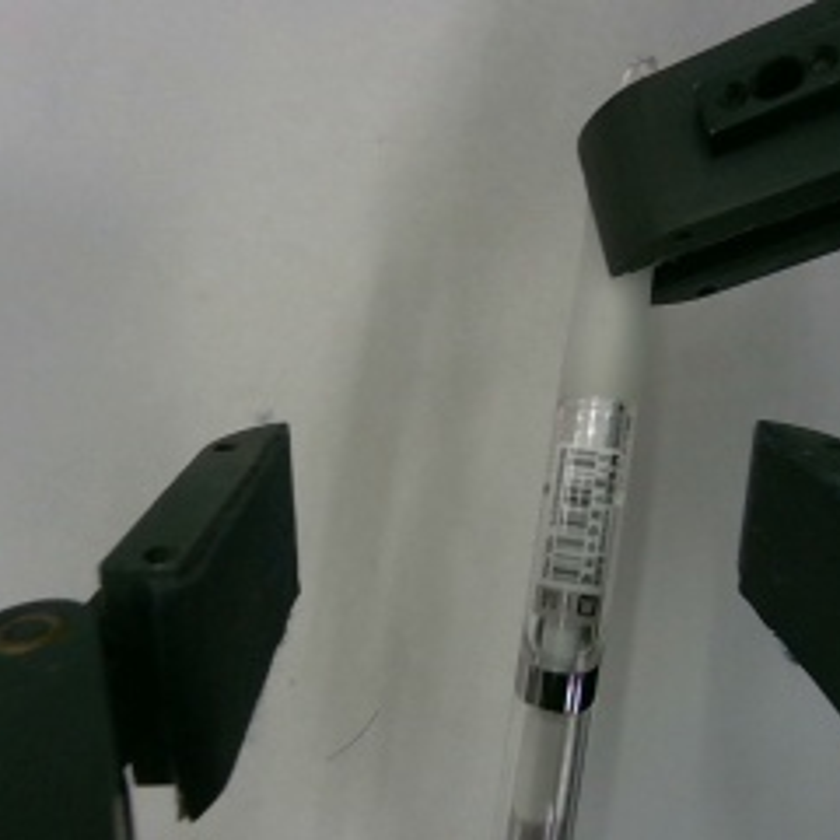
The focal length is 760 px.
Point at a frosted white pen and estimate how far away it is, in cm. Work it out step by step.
Pixel: (589, 435)
Edge pixels: (541, 527), (617, 538)
Apparent span = √((617 − 541)² + (538 − 527)²) = 77 px
True span ≈ 1.0 cm
Distance = focal length × true span ÷ apparent span = 760 × 1.0 ÷ 77 = 9.9 cm
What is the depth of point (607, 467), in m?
0.101
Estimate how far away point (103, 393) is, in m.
0.175
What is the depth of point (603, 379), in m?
0.102
